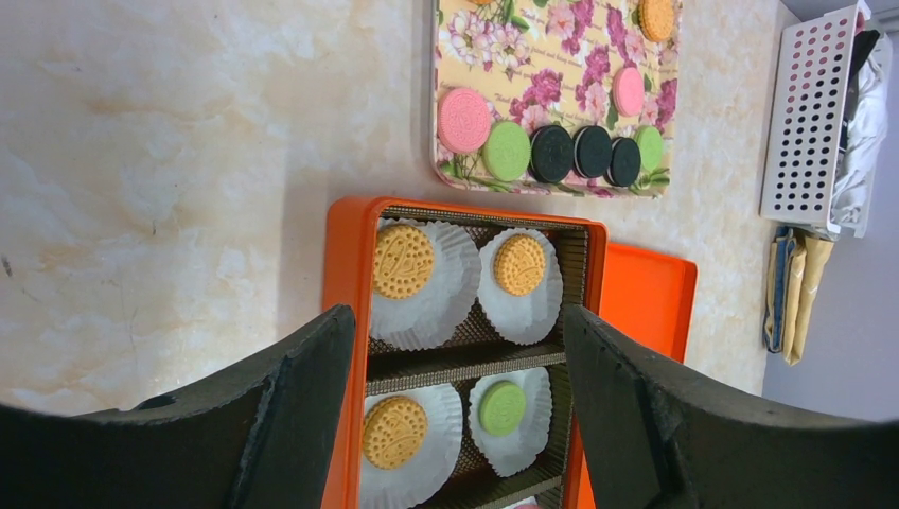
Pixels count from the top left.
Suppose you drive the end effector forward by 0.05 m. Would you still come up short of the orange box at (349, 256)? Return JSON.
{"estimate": true}

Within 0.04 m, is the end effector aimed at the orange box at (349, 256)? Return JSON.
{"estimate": false}

